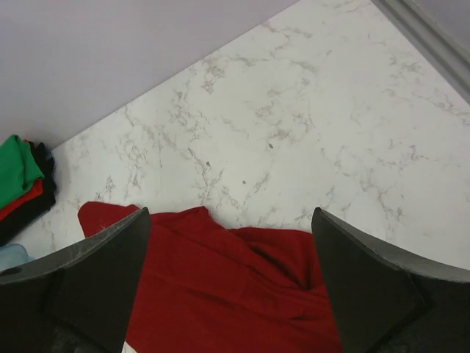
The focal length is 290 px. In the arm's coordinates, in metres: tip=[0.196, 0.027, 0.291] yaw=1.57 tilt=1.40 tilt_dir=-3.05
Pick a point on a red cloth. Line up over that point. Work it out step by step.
Red cloth: pixel (244, 290)
Where the gripper would land: (333, 287)
Error right in the image ≈ -0.113 m
Error up in the image ≈ 0.002 m
Image right, in the arm's axes = (cos(yaw), sin(yaw)) = (cos(1.57), sin(1.57)) = (0.001, 1.000)
Image up, in the arm's axes = (-sin(yaw), cos(yaw)) = (-1.000, 0.001)
Move = error right × image right + error up × image up = -0.113 × (0.001, 1.000) + 0.002 × (-1.000, 0.001) = (-0.002, -0.113) m
Goal = tip + move = (0.196, 0.027) + (-0.002, -0.113) = (0.194, -0.086) m
Distance to move = √((-0.002)² + (-0.113)²) = 0.113 m
Lined up already (within 0.02 m)? 0.113 ≥ 0.02, so no
